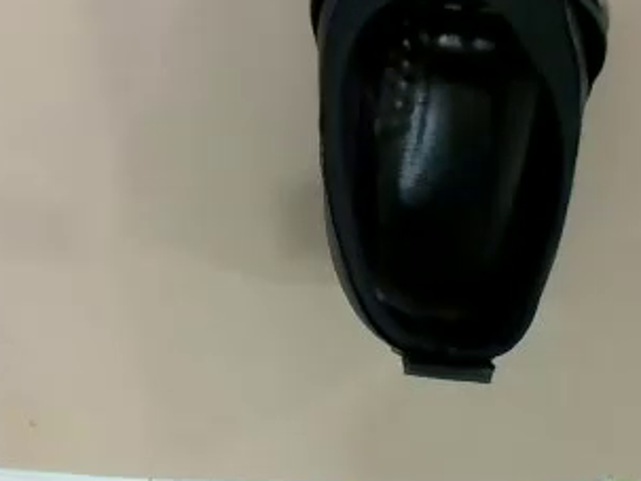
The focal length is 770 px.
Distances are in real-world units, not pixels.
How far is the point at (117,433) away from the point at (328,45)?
0.229 m
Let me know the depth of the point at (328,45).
0.182 m
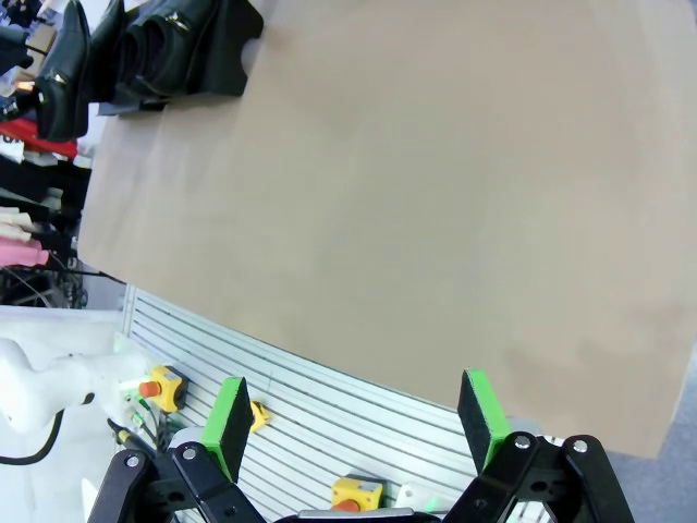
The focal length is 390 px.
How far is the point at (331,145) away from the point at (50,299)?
3.785 m
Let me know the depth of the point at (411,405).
0.578 m
